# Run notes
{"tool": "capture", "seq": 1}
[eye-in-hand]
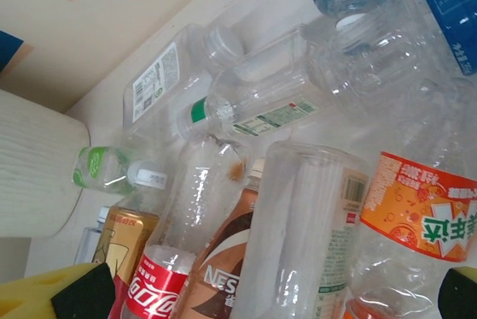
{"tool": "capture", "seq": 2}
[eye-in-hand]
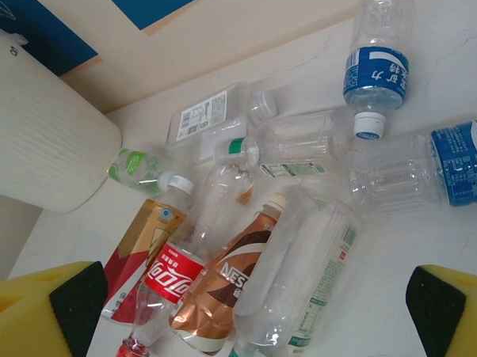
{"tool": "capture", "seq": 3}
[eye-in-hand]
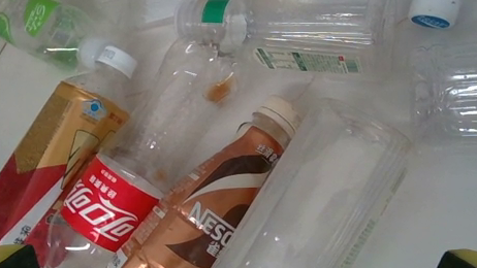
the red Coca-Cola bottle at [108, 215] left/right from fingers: Left by 82 millimetres
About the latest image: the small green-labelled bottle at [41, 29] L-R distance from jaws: Left by 176 millimetres
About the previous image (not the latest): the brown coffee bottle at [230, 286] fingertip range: 201 millimetres
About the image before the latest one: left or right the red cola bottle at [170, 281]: Left
